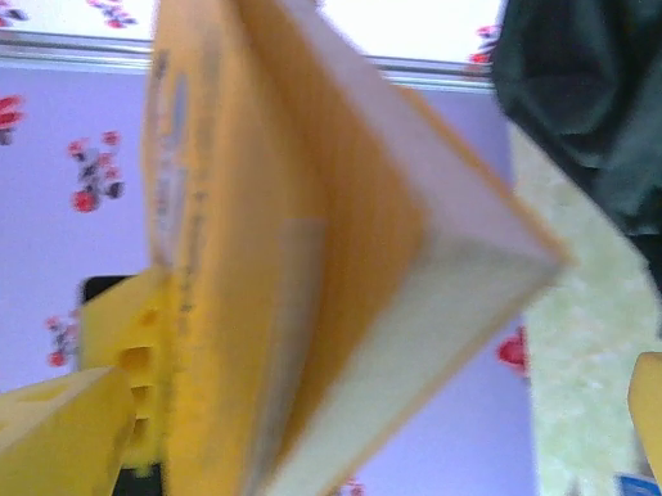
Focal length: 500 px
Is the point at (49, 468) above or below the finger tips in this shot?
below
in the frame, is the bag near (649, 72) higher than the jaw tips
yes
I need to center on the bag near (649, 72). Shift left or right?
right
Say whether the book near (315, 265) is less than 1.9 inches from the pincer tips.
yes
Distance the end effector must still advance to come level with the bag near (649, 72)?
~9 inches
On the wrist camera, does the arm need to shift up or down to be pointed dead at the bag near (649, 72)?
up
